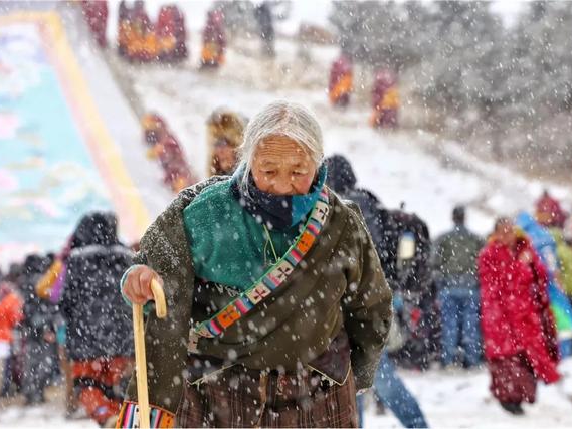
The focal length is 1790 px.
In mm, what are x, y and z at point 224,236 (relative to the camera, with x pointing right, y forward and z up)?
(-152, 4428, -55)

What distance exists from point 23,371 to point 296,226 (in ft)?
29.0

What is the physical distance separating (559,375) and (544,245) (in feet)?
4.64

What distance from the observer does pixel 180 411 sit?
4.65 metres

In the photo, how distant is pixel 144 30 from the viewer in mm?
38423

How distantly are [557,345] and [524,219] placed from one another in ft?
5.56

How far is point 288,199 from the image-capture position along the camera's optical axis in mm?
4393

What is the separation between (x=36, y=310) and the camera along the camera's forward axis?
1260 centimetres

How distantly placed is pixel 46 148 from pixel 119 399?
62.6 ft

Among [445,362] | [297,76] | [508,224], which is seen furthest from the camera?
[297,76]

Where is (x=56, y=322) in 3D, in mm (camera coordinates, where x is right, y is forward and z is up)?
(-1562, 12186, -733)

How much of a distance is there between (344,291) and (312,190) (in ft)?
0.91

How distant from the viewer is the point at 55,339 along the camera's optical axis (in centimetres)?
1275

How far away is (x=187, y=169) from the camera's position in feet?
87.6

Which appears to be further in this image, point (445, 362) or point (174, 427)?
point (445, 362)

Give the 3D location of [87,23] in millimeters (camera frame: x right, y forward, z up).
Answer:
(-4294, 38777, 4141)

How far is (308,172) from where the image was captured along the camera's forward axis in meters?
4.43

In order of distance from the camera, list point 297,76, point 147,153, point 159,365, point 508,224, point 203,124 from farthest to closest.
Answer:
1. point 297,76
2. point 203,124
3. point 147,153
4. point 508,224
5. point 159,365

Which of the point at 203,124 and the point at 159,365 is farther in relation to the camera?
the point at 203,124

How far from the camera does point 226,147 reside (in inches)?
270

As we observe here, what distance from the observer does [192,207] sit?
4485 mm

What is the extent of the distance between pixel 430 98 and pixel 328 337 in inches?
1294
